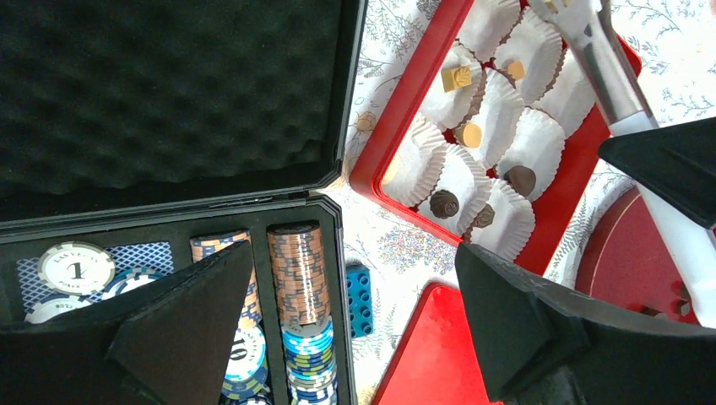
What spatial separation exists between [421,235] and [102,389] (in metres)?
0.322

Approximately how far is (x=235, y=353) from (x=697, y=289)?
12.04 inches

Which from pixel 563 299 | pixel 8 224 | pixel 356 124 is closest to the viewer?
pixel 563 299

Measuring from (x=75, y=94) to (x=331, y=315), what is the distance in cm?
21.8

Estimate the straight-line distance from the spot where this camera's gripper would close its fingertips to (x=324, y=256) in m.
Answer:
0.134

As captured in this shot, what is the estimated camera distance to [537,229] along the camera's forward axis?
376mm

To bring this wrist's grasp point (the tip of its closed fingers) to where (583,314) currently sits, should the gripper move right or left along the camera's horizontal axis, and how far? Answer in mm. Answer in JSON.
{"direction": "right", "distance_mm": 48}

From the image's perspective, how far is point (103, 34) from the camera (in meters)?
0.173

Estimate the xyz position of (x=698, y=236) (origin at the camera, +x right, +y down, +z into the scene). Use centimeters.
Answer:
(20.3, 1.8, 21.5)

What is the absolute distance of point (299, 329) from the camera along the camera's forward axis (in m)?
0.272

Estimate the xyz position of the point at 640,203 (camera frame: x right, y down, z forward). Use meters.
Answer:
(0.369, -0.004, 0.472)

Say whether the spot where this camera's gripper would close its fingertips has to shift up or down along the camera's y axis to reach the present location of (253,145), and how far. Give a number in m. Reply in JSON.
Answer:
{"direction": "up", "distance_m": 0.060}

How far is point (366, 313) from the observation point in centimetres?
33.6

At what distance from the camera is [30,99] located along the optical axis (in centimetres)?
18.4

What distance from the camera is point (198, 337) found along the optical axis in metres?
0.100

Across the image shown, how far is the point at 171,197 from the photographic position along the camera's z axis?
23.5 centimetres

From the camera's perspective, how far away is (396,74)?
0.336 metres

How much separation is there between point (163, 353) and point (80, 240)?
0.193 metres

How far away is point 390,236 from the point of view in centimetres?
35.5

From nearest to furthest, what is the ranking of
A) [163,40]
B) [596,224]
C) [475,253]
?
1. [475,253]
2. [163,40]
3. [596,224]

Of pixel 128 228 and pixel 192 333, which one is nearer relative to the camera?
pixel 192 333

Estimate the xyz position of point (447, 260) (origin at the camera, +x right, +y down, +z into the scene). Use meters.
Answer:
(0.093, 0.057, 0.382)

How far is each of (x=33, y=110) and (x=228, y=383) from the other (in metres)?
0.214

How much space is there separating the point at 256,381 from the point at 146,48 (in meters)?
0.238

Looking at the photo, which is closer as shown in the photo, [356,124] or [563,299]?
[563,299]

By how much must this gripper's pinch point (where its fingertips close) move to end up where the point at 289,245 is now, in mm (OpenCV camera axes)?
(-47, 8, 104)
